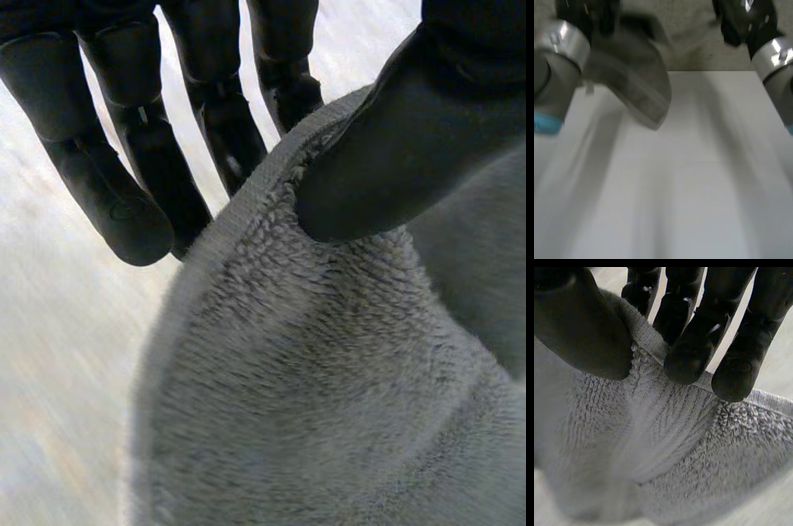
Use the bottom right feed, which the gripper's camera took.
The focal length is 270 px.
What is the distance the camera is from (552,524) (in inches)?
20.58

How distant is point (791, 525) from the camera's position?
0.47m

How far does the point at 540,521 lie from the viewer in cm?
52.9

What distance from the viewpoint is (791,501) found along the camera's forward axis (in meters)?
0.48

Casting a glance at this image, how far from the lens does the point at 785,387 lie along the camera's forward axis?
574 millimetres

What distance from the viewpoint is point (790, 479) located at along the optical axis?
50.1cm

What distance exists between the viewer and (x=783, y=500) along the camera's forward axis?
48.8 centimetres

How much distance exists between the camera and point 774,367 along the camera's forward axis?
0.60 m
